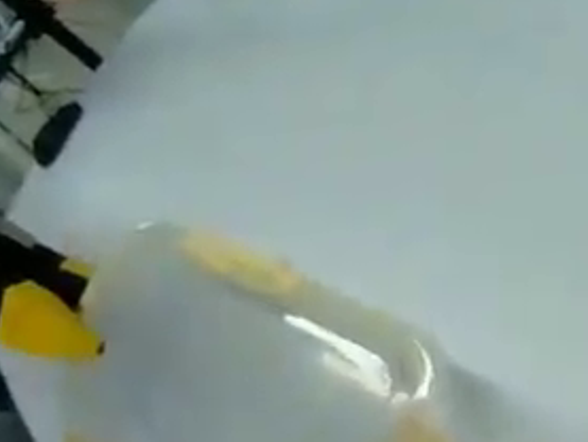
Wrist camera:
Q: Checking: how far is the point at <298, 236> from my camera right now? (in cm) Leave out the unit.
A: 25.8
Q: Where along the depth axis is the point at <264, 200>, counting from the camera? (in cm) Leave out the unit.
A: 28.8
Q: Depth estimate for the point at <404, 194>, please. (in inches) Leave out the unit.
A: 9.3
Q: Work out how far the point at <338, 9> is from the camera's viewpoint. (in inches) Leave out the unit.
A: 14.3
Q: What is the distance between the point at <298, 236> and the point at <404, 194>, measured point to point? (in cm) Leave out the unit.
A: 6.5
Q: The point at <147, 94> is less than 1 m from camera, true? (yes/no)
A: Yes.
